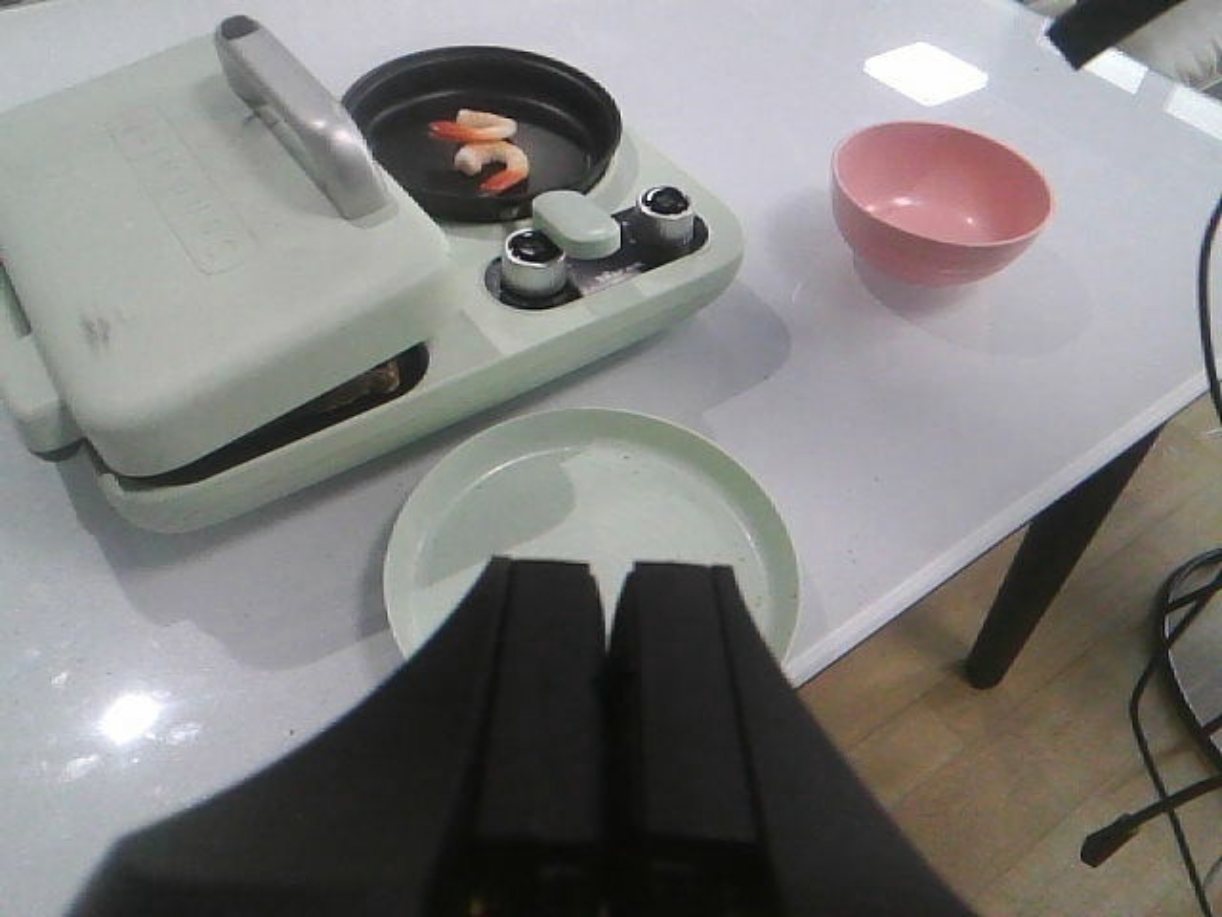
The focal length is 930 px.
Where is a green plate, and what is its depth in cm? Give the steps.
Position in the image: (600, 488)
Edges: (392, 532), (787, 534)
Size in the image = sqrt((787 - 392)^2 + (534 - 532)^2) = 395 px
True size: about 18.3 cm
Depth = focal length * true size / size in the image = 930 * 18.3 / 395 = 43.1 cm
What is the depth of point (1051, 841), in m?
1.144
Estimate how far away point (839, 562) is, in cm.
45.5
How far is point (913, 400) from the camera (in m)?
0.534
